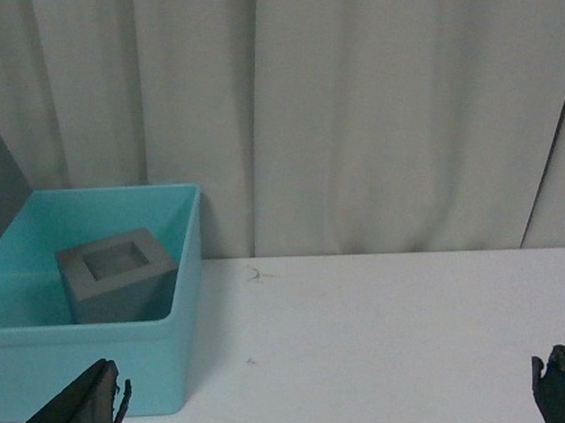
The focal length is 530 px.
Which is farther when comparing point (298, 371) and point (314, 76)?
point (314, 76)

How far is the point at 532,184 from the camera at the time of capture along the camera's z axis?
0.59m

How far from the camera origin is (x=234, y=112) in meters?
0.54

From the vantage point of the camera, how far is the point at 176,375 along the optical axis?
39.4 centimetres

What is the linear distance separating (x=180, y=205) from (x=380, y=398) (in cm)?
28.7

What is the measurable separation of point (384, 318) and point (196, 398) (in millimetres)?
205

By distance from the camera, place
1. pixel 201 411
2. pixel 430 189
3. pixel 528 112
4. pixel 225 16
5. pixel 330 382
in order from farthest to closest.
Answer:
pixel 430 189
pixel 528 112
pixel 225 16
pixel 330 382
pixel 201 411

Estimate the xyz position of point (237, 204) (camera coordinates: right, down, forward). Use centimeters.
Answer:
(-5.1, -0.8, 59.0)

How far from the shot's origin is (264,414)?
0.42 metres

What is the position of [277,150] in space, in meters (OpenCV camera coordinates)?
(-0.005, -0.063, 0.550)

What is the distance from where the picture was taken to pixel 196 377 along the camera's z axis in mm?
453

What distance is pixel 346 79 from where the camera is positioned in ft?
1.72

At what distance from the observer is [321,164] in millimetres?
563

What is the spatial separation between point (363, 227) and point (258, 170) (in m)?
0.15

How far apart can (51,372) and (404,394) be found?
11.21 inches

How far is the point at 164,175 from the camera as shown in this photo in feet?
1.84

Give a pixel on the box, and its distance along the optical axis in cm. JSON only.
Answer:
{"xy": [17, 365], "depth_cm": 37.1}

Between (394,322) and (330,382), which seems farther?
(394,322)
